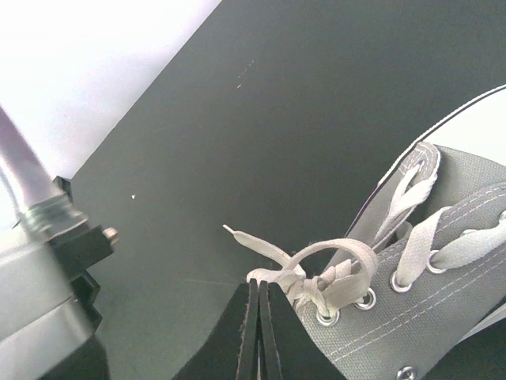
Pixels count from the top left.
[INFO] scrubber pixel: not in view
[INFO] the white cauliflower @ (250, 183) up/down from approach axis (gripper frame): white cauliflower not visible
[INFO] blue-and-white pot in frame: false
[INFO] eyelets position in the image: (368, 298)
